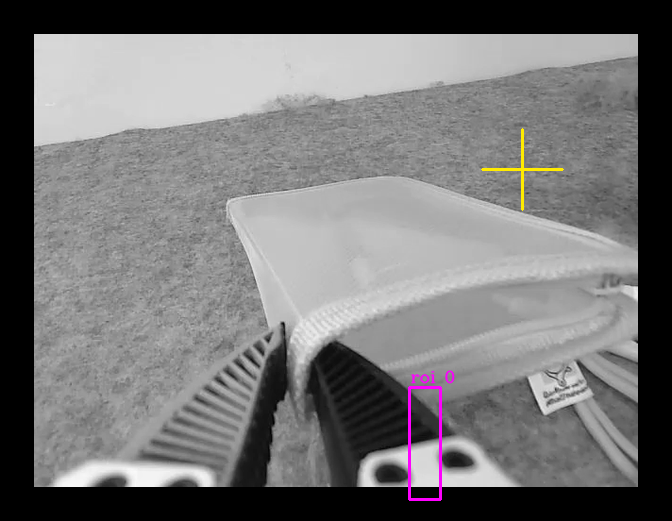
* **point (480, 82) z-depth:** 17.1 inches
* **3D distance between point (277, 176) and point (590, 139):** 10.3 inches
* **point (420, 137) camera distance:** 14.5 inches
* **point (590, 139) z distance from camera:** 14.0 inches
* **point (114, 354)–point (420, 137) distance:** 11.2 inches
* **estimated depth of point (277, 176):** 13.3 inches
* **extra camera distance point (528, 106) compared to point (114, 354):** 6.6 inches
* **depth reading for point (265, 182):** 13.1 inches
